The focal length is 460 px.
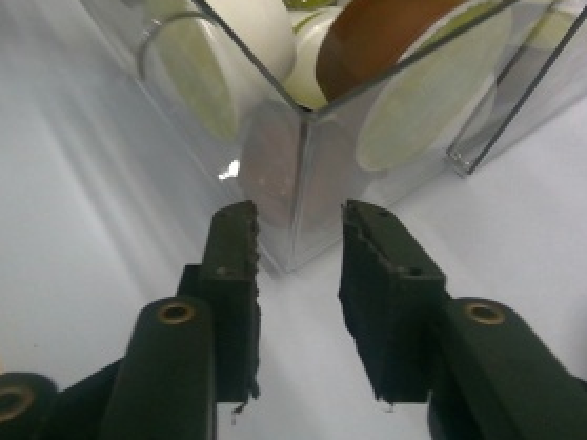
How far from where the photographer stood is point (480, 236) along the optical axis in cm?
19.3

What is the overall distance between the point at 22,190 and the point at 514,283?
20.9 cm

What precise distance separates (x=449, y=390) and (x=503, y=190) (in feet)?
0.510

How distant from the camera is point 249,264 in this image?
0.262 feet

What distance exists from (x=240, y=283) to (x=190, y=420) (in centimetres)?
2.6

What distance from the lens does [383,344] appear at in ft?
0.249

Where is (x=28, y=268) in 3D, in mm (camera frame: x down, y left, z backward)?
(20, 107, -177)

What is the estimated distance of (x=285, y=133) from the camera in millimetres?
86

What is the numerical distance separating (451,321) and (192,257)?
12.9 centimetres

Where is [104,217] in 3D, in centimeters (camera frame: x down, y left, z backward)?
(-0.1, 8.0, -18.9)

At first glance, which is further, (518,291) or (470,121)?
(518,291)

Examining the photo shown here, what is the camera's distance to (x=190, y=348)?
0.206ft

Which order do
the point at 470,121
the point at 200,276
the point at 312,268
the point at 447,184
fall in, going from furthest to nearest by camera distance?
the point at 447,184 > the point at 312,268 > the point at 470,121 > the point at 200,276

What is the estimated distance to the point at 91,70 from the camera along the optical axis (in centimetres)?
22.5

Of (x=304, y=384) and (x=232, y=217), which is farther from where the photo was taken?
(x=304, y=384)

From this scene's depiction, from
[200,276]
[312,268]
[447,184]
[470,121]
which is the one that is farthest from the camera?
[447,184]

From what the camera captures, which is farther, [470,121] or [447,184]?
[447,184]

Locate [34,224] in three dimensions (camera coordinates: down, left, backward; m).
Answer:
(0.002, 0.110, -0.186)

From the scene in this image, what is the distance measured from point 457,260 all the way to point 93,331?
14.4cm

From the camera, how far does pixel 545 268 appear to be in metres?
0.188

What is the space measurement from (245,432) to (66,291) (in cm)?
8.7

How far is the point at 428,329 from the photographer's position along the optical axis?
0.075 metres

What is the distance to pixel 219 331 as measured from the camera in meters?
0.075
